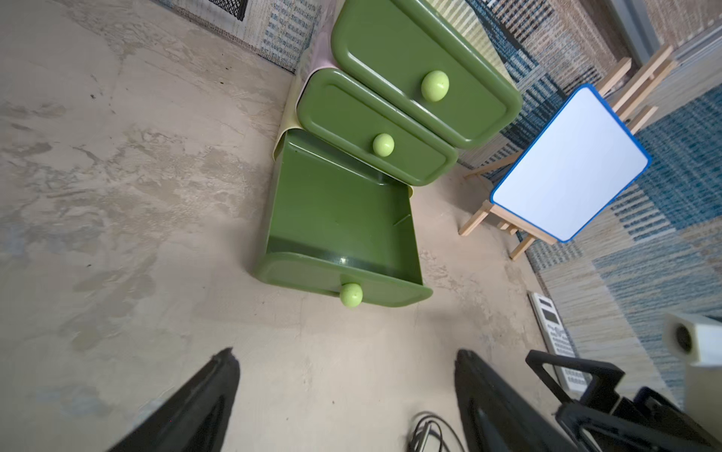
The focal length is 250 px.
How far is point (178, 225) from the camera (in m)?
0.237
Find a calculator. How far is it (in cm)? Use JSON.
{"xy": [552, 321], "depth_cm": 52.7}
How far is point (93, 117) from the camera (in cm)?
24.1
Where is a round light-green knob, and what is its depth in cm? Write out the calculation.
Location: (434, 85)
Opposite edges: (421, 86), (449, 86)
Span in the image = 449 - 421 = 28 px
Real span ~ 2.3 cm
Depth = focal length * real span / span in the image = 250 * 2.3 / 28 = 20.5 cm
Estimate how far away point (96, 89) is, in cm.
25.5
